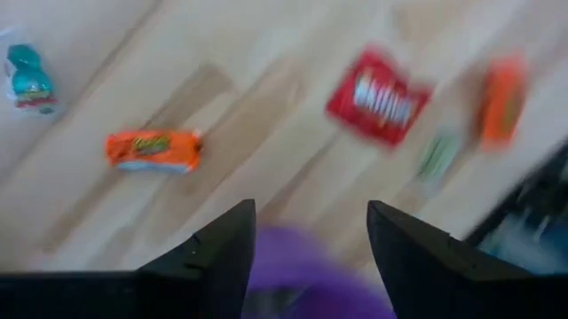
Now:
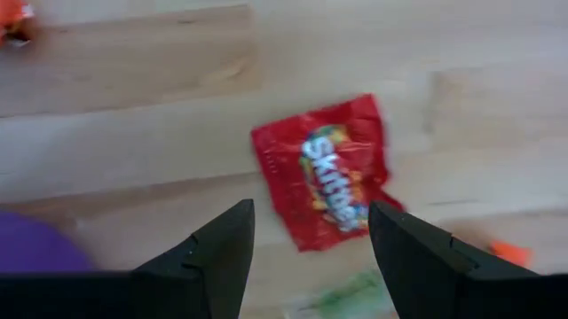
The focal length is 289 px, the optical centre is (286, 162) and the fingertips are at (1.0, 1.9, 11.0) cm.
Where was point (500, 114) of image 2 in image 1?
out of view
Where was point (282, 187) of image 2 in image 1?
[358, 127]
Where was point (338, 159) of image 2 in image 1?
[376, 87]
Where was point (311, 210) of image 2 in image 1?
[380, 129]
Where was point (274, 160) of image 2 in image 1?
[346, 114]
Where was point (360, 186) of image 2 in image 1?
[394, 90]
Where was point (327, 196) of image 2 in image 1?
[384, 111]
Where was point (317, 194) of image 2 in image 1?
[378, 116]
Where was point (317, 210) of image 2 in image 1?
[382, 127]
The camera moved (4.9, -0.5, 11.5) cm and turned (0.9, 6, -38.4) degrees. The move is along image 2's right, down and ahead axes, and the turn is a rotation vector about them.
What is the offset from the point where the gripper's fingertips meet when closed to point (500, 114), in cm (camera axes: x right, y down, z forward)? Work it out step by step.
In image 1: out of view, so can't triangulate
Depth: about 16.3 cm
Right of the camera = (x - centre x) * depth / focal length = (500 - 286) * 16.3 / 289 = 12.1 cm
Down from the camera = (y - centre y) * depth / focal length = (114 - 162) * 16.3 / 289 = -2.7 cm
From the fingertips = (right, down, depth) - fingertips = (12.1, -2.7, 16.3) - (1.0, 1.9, 11.0) = (11.1, -4.6, 5.3) cm
Is that point where the fingertips would close? no
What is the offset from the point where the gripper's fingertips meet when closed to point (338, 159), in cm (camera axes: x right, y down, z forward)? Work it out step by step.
In image 1: (376, 87)
Lens distortion: small
Without the rotation = (376, 87) rotated by (-0.9, -6, 38.4) degrees = (370, 154)
Disparity in x = 370 - 338 = 32 px
Pixels from centre = 370 - 286 = 84 px
Depth = (focal length * move right - pixels from centre * move ahead) / disparity = (289 * 4.9 - 84 * 11.5) / 32 = (1416.1 - 966) / 32 = 450.1 / 32 = 14.1 cm
Right of the camera = (x - centre x) * depth / focal length = (338 - 286) * 14.1 / 289 = 2.5 cm
Down from the camera = (y - centre y) * depth / focal length = (159 - 162) * 14.1 / 289 = -0.1 cm
From the fingertips = (right, down, depth) - fingertips = (2.5, -0.1, 14.1) - (1.0, 1.9, 11.0) = (1.5, -2.0, 3.1) cm
Is that point where the fingertips would close? no
